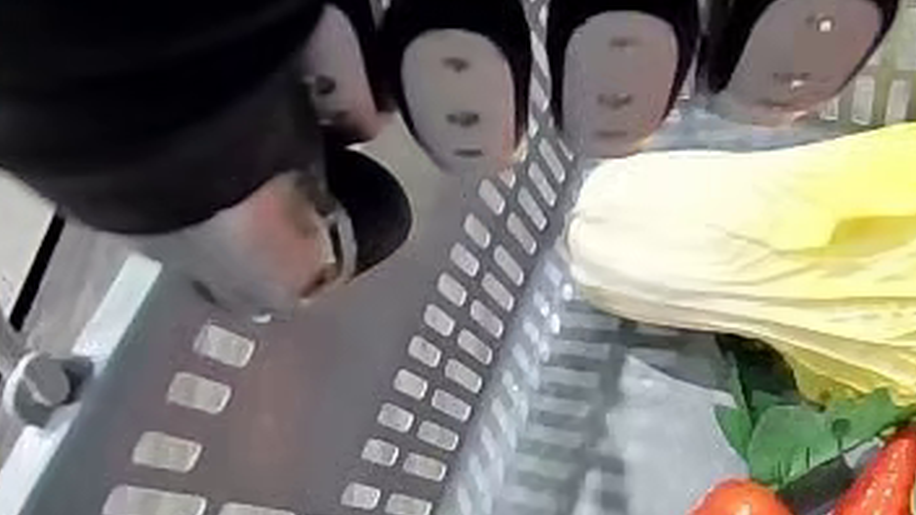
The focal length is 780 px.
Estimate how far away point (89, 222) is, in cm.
7.7
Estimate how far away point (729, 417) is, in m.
0.295
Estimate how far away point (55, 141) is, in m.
0.065
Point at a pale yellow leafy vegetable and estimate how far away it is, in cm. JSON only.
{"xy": [875, 253], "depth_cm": 25.4}
